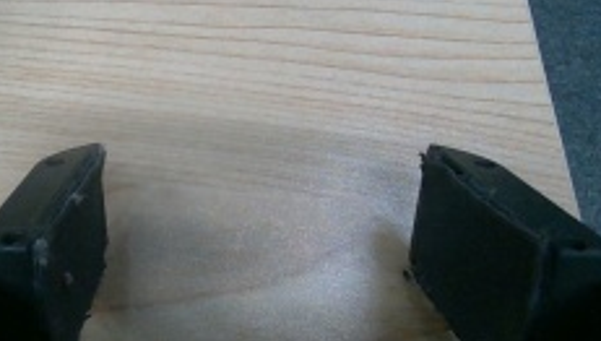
The distance between the lens and the spot at x=89, y=206 is 81 millimetres.
The spot at x=581, y=50 lies at roughly 999 millimetres from the camera.
In camera coordinates, the spot at x=48, y=292 has a depth of 64 millimetres.
Between the spot at x=508, y=285 and the spot at x=323, y=79, the one that comes first in depth is the spot at x=508, y=285.
In this image, the depth of the spot at x=440, y=277 is roughly 88 millimetres.
